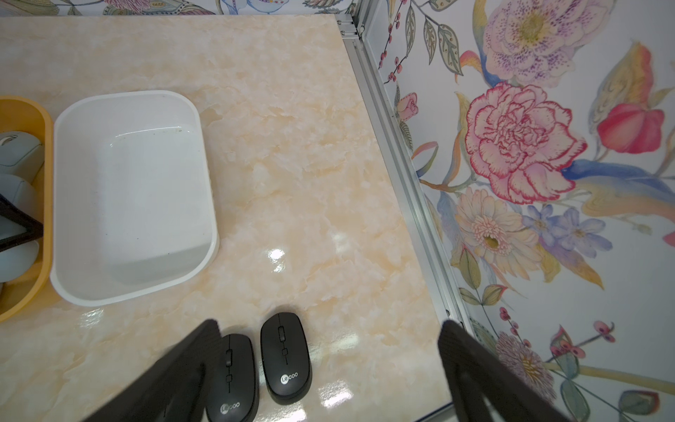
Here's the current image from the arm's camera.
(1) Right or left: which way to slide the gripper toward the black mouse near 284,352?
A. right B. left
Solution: B
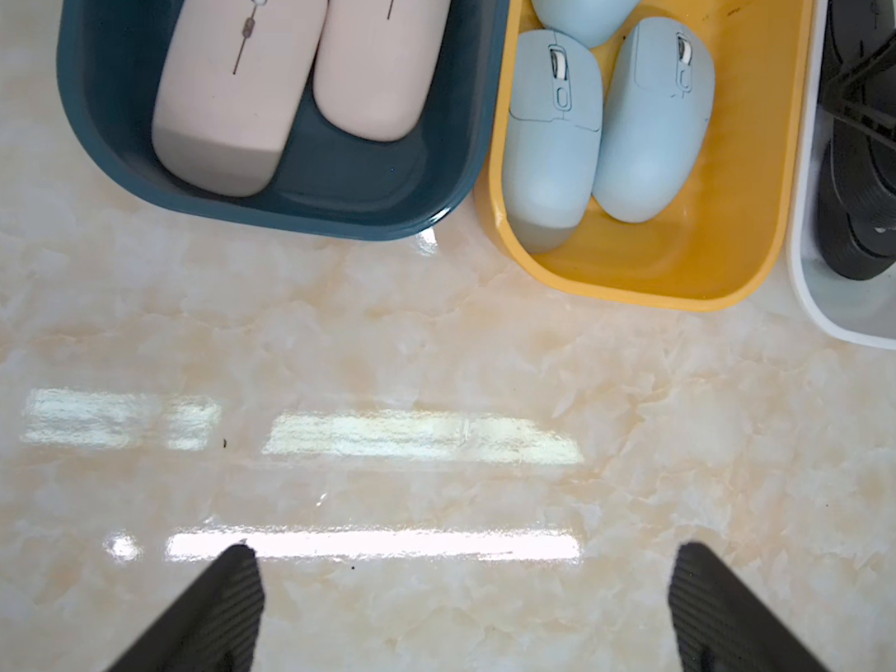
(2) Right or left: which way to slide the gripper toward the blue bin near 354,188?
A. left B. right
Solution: A
